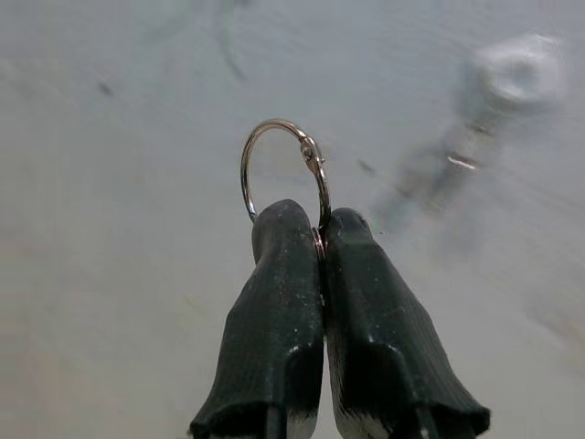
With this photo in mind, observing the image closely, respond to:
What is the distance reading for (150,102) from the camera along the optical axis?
1.046 feet

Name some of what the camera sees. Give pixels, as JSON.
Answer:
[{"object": "metal key ring", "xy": [281, 166]}]

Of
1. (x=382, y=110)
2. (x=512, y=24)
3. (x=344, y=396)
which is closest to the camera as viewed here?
(x=344, y=396)

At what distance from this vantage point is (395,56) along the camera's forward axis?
0.24m

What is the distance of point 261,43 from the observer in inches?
10.58

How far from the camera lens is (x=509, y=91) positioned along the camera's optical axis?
0.22 metres

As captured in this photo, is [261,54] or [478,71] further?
[261,54]

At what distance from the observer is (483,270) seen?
0.27 metres

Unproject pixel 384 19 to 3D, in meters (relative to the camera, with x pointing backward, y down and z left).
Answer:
(-0.235, -0.125, -0.059)

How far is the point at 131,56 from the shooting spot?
310mm

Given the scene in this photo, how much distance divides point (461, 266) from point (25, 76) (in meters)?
0.43

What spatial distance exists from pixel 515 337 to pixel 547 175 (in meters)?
0.12

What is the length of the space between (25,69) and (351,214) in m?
0.40

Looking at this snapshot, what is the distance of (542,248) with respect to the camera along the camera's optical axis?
247 millimetres

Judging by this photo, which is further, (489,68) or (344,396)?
(489,68)

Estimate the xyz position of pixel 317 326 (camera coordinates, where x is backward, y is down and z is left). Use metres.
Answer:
(-0.061, 0.018, -0.004)

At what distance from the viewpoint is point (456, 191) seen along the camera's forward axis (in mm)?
252

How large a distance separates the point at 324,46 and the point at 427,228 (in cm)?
14.7
